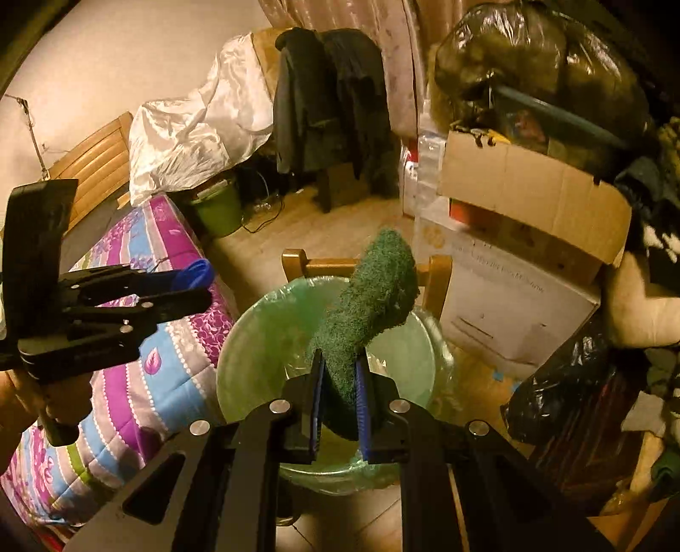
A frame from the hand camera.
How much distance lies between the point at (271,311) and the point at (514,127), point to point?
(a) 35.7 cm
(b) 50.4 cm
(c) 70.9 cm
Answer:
(b)
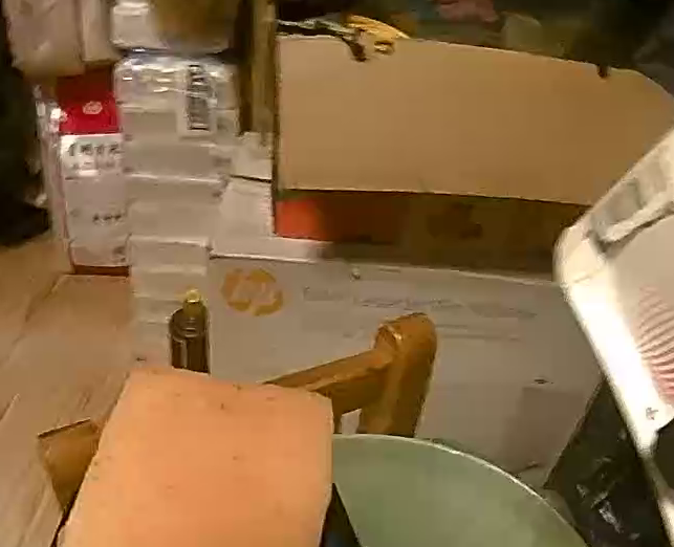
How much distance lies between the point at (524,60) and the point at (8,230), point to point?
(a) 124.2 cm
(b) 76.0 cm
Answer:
(a)
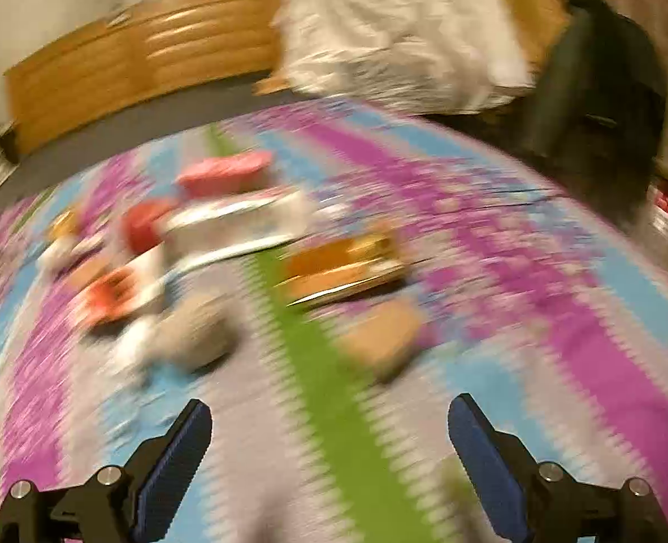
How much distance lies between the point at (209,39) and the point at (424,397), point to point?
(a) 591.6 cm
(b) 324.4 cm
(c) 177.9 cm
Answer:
(c)
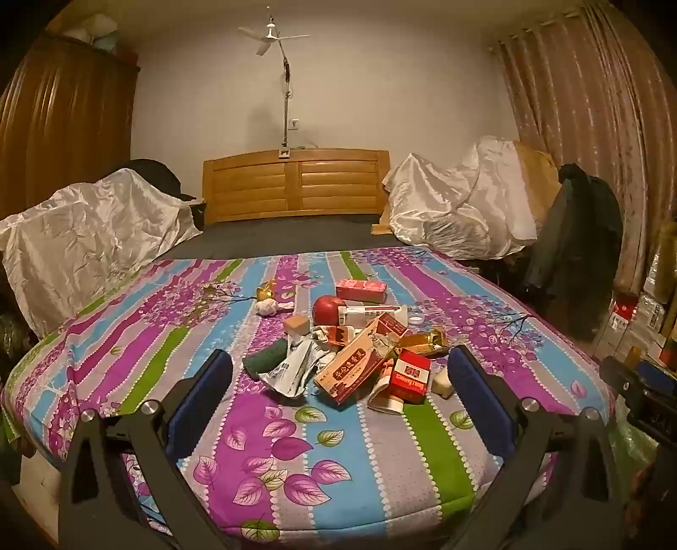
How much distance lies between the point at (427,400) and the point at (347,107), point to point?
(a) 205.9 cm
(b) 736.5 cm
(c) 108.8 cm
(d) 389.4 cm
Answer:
(a)
